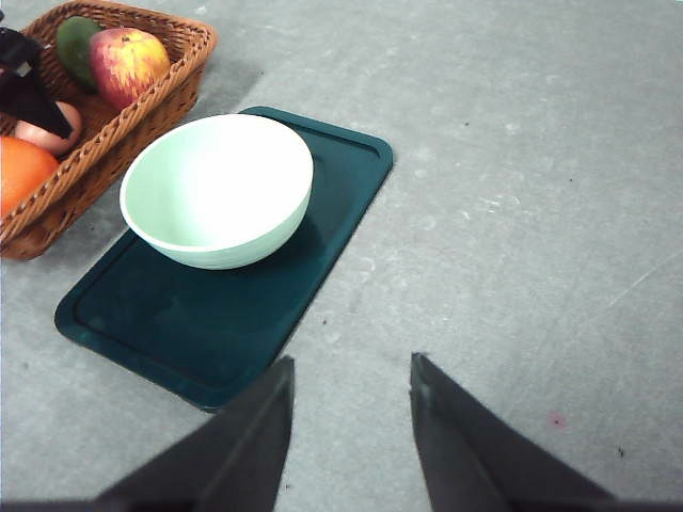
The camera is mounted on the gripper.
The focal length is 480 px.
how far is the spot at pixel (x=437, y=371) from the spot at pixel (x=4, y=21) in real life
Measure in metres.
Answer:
0.756
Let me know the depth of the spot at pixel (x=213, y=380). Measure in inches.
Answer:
12.3
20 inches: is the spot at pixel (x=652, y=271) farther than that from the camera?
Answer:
nope
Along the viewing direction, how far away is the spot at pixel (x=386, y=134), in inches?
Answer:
17.8
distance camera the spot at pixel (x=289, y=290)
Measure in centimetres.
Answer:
35.2
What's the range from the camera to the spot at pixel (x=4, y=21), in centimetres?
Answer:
61.3
